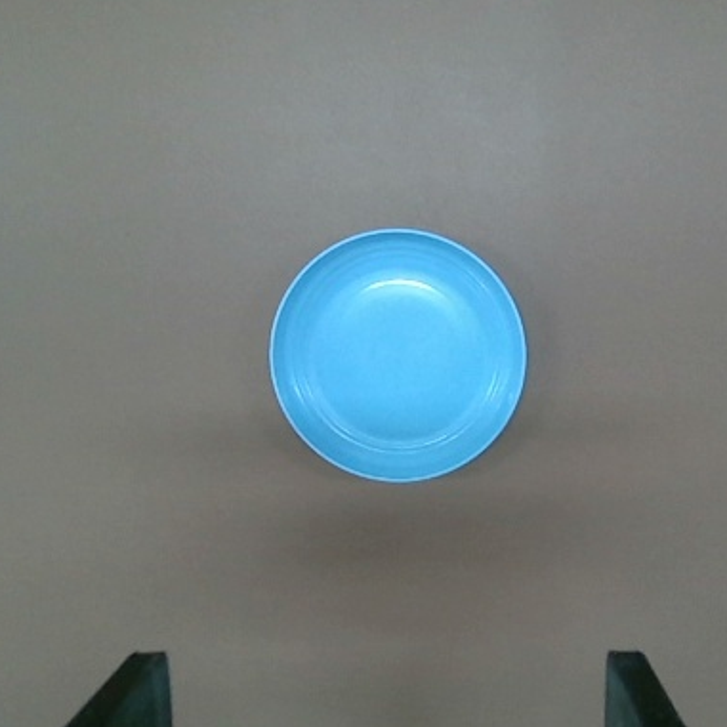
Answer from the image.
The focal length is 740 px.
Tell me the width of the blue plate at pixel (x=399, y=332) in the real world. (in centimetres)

19.6

